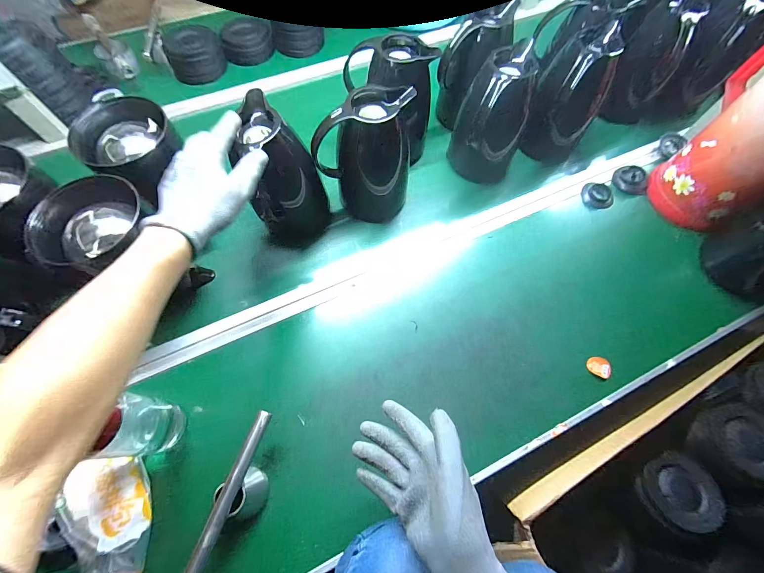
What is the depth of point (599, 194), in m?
0.635
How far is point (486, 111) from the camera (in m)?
0.532
